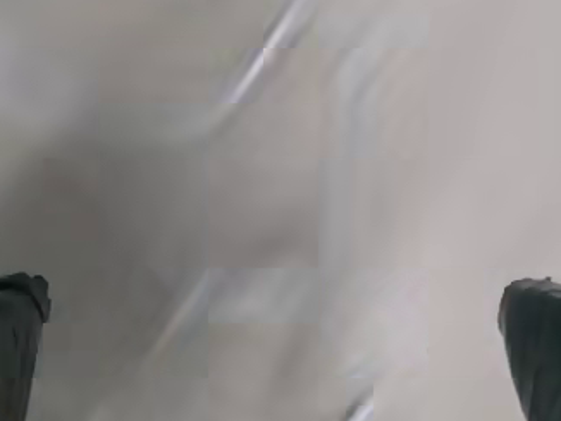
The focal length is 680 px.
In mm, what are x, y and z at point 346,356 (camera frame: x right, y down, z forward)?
(16, 36, 169)

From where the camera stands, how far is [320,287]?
0.179 m

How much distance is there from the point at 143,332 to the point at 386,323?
0.062 m

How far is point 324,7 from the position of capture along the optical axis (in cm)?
22.1

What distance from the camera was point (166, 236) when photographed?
0.187m

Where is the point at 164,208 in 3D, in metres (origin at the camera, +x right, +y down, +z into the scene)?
(-0.033, 0.000, 0.191)

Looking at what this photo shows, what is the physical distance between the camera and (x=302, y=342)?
0.172 meters

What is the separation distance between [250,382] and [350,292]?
34 millimetres

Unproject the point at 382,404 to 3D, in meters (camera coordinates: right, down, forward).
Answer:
(0.024, 0.046, 0.161)

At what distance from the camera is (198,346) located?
0.568 feet

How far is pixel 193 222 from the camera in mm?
189

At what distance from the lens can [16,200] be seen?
0.193 metres

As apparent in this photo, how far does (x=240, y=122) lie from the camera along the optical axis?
203 mm

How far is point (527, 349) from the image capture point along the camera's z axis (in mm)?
97
